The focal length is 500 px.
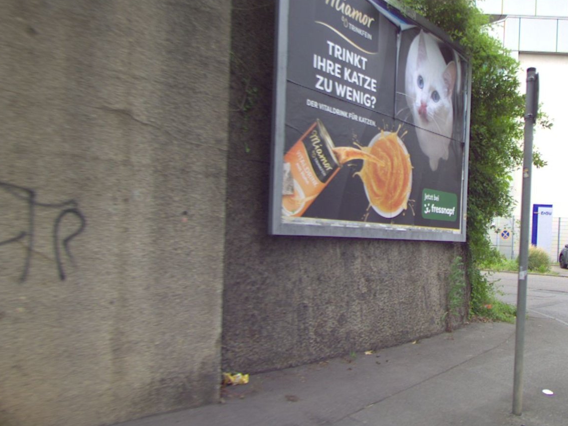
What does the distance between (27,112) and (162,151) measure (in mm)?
843

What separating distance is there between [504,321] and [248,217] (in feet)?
16.7

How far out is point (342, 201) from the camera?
5398 millimetres

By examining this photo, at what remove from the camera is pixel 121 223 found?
3.52 meters

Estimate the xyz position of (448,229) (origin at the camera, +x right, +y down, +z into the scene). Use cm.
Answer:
(236, 22, 690)

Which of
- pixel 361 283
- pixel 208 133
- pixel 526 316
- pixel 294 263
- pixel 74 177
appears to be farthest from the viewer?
pixel 526 316

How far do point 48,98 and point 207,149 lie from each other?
3.51ft

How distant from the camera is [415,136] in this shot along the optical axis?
6.32m

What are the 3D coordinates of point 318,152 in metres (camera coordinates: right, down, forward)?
(0.36, -0.59, 5.15)

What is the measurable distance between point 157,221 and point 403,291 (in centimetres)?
354

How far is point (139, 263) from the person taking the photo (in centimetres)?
360

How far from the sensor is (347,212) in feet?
17.9

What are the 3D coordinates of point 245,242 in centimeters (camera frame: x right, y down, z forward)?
(-35, 27, 480)

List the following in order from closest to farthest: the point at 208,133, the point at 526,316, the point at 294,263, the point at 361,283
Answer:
1. the point at 208,133
2. the point at 294,263
3. the point at 361,283
4. the point at 526,316

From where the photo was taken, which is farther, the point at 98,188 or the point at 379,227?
the point at 379,227

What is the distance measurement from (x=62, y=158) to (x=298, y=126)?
2.26 metres

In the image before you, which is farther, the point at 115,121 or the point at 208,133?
the point at 208,133

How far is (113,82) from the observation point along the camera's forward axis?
353 cm

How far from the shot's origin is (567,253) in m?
21.8

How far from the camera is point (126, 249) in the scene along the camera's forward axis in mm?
3555

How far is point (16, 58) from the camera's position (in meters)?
3.24

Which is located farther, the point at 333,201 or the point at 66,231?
the point at 333,201

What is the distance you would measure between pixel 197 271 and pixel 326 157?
1.96 meters
